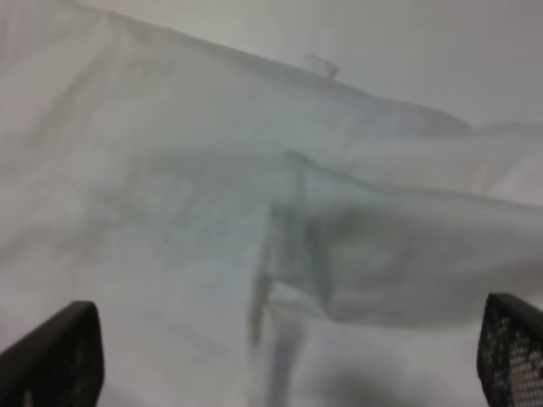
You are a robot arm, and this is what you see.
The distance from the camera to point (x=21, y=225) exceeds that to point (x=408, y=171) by 2.0 inches.
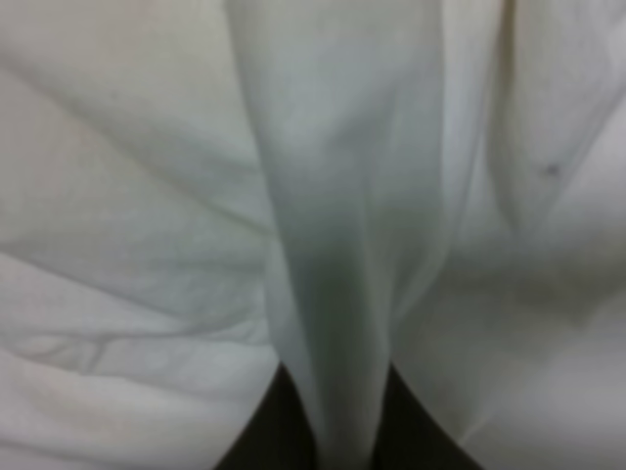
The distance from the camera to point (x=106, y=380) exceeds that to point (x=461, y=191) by 1.2 inches.
